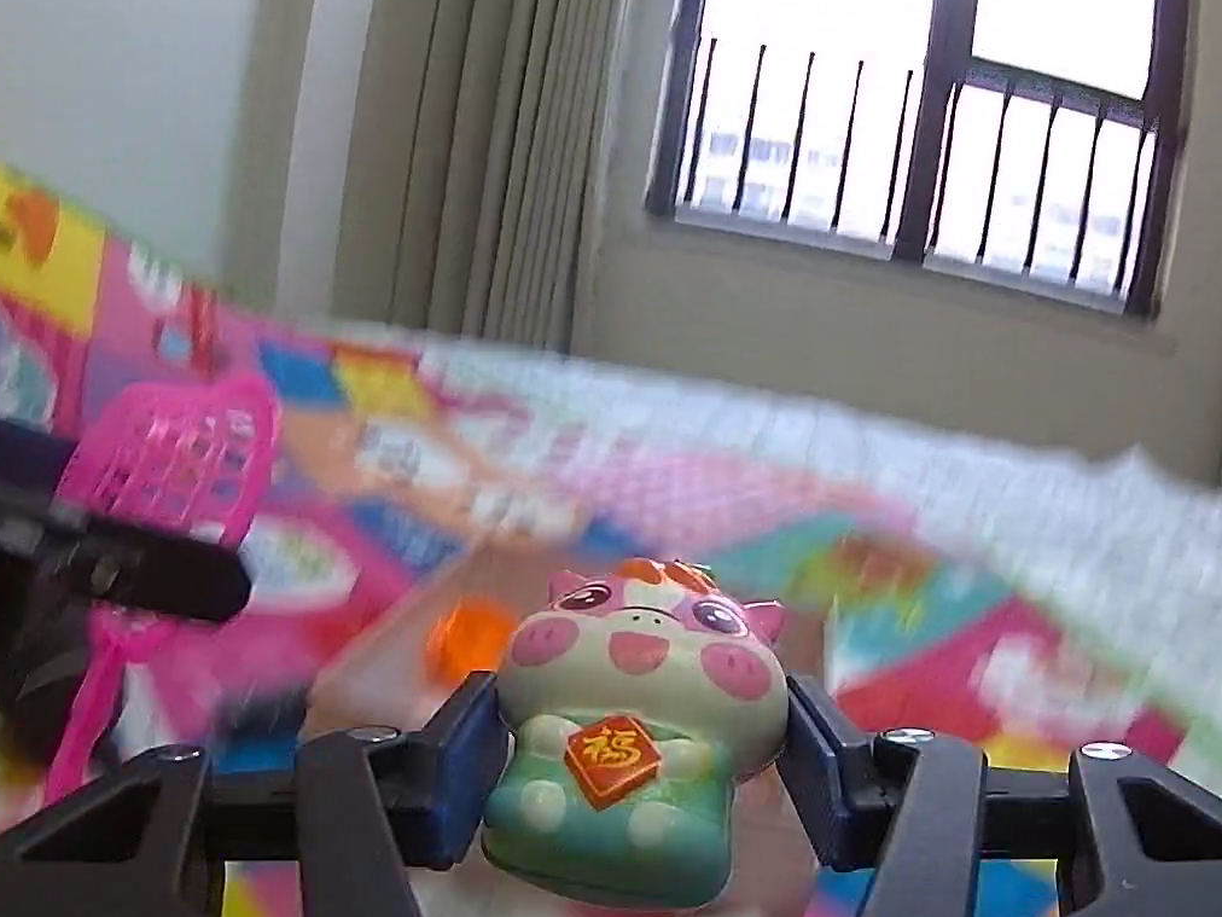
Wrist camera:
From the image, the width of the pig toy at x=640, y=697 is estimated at 4.0 centimeters.
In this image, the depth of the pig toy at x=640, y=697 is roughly 12.2 centimeters.
